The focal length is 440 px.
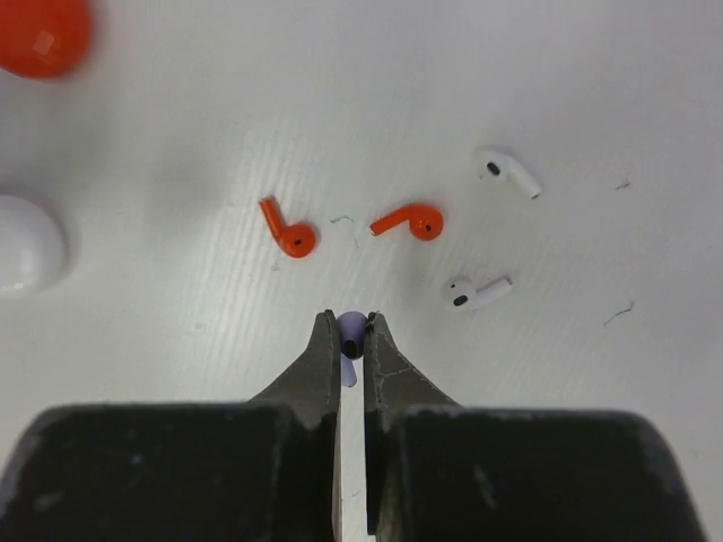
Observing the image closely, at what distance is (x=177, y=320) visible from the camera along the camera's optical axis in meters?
0.221

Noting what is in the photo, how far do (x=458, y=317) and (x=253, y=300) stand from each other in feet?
0.324

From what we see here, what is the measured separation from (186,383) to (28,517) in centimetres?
21.5

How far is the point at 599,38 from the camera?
0.583ft

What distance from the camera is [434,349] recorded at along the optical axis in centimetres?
21.3

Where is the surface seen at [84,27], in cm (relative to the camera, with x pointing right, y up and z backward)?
(-11.8, 10.4, -18.5)

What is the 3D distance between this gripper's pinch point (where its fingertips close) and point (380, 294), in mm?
61

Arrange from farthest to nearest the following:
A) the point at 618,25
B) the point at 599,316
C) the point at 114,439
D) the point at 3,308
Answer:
the point at 3,308, the point at 599,316, the point at 618,25, the point at 114,439

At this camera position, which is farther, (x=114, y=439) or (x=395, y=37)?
(x=395, y=37)

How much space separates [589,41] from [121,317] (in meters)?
0.249

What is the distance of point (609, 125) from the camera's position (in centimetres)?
18.5

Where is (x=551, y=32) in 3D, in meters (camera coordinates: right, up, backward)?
(0.078, 0.098, -0.179)

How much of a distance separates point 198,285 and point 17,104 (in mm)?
117

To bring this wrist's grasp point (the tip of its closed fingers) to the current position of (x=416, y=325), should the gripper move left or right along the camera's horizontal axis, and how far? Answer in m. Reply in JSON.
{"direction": "right", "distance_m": 0.028}

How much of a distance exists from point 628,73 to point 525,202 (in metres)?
0.065

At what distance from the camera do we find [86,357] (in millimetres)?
230

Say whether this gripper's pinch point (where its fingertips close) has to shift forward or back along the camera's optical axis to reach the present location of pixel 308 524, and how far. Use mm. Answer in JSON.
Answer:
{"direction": "back", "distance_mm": 103}

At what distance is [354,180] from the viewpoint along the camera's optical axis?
198mm

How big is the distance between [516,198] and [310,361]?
13.5 centimetres

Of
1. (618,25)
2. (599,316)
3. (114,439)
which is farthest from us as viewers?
(599,316)

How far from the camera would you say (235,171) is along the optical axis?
0.661ft

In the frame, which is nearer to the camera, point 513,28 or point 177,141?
point 513,28

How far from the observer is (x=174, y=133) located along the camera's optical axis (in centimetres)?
20.0

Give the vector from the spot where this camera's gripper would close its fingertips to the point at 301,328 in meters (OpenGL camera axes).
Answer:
(-0.028, -0.010, -0.067)

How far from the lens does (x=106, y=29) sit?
0.192 meters

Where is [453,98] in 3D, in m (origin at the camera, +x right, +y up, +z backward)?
(0.039, 0.074, -0.187)

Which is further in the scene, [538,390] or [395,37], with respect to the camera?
[538,390]
